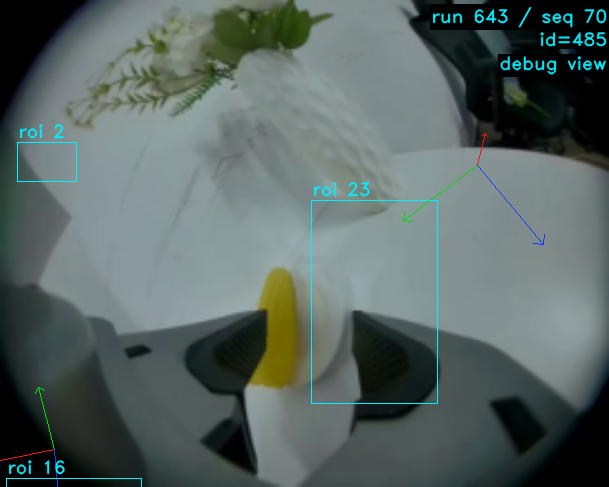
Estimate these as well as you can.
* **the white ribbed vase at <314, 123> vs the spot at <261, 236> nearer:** The white ribbed vase at <314, 123>
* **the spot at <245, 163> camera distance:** 202 millimetres
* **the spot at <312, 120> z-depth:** 95 millimetres
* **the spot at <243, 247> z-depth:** 242 millimetres
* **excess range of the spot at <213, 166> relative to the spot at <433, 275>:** 97 millimetres
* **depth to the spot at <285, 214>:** 252 millimetres
